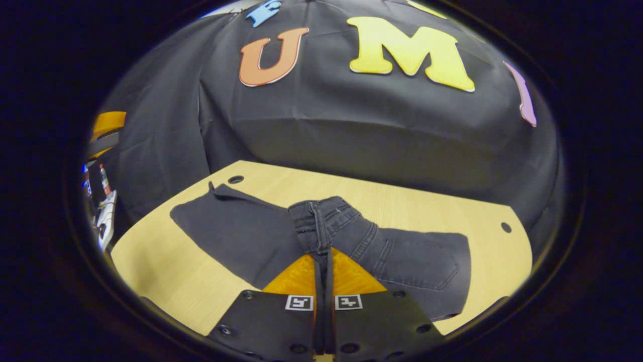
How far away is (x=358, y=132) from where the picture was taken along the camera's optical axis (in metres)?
0.428

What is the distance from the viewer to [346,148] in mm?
466

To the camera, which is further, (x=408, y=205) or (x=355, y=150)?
(x=355, y=150)

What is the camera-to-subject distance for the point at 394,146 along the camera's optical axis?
16.32 inches

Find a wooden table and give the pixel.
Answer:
[166, 271]

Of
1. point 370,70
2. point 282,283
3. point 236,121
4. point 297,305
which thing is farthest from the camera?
point 236,121

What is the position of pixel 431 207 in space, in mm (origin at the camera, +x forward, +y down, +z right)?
(355, 67, 288)

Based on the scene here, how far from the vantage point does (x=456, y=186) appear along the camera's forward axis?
1.276 ft

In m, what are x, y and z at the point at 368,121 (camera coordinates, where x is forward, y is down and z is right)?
(0.400, -0.198, 0.127)

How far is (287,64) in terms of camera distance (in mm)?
389

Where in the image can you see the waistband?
[314,221]

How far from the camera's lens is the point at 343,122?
1.392 feet

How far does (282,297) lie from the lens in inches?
2.61

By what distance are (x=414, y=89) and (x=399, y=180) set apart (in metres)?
0.316

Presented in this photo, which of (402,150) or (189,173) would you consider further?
(189,173)

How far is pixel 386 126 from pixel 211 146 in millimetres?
766

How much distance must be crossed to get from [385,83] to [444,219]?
1.395 ft

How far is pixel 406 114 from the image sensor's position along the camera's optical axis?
1.162 ft

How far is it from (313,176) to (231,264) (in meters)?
0.362
